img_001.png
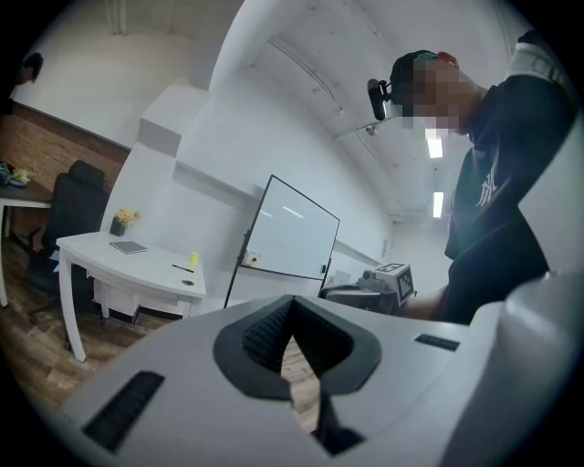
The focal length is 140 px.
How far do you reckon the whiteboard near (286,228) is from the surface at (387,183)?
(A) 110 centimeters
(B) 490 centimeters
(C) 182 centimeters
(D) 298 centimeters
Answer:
D
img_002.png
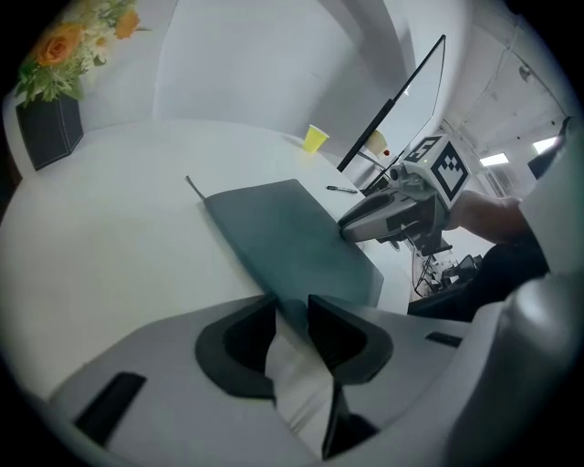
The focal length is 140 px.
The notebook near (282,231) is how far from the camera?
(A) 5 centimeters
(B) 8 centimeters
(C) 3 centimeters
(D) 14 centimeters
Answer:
D
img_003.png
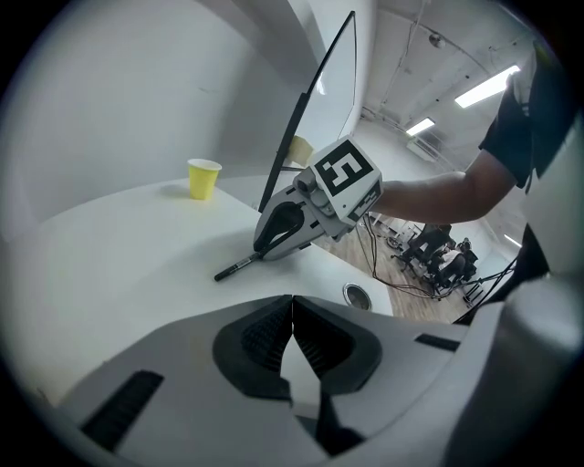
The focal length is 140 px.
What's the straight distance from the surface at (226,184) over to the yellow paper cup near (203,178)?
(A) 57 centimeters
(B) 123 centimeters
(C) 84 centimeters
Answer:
A
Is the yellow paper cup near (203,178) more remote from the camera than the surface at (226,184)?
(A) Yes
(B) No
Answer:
B
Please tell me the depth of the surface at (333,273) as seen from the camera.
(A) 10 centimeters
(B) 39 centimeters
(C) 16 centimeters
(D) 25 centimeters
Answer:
D
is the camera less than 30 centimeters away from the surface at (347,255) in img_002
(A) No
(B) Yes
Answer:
B
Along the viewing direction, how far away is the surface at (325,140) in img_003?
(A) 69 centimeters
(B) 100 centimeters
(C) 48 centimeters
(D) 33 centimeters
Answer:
B
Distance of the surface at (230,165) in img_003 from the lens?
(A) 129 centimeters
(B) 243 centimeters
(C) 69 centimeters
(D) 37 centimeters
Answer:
C
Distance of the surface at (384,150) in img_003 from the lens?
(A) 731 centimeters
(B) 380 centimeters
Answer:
B
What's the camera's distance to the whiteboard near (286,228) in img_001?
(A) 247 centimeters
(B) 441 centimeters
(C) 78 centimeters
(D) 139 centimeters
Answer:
D
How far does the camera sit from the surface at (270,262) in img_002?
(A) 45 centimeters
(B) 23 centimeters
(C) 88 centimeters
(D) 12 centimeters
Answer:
D
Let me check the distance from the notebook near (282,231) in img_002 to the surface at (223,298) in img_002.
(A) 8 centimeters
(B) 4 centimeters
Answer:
A
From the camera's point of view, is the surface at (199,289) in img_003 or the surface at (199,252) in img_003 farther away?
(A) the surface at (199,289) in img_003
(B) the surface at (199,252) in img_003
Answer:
B
